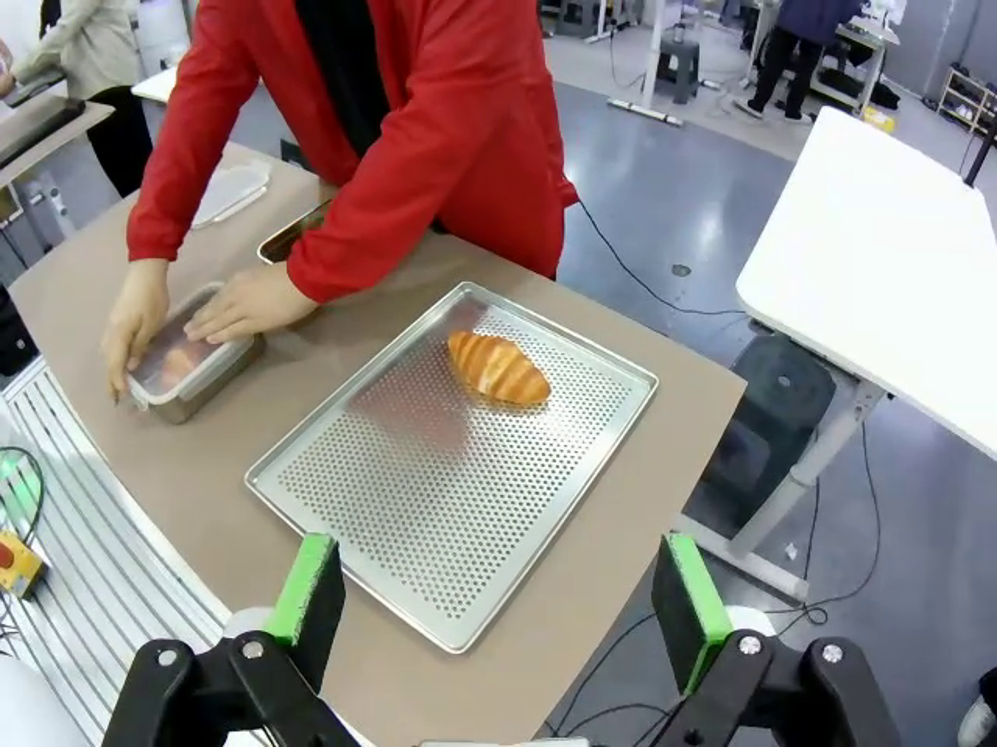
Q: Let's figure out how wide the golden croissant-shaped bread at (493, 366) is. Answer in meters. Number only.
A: 0.069
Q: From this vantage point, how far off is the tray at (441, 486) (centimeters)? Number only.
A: 59.3
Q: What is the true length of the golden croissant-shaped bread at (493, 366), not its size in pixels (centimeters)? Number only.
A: 11.8
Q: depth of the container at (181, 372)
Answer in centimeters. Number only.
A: 63.0
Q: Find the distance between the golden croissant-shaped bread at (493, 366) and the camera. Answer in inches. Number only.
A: 25.4
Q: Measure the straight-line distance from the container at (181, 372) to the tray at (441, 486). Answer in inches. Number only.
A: 14.2
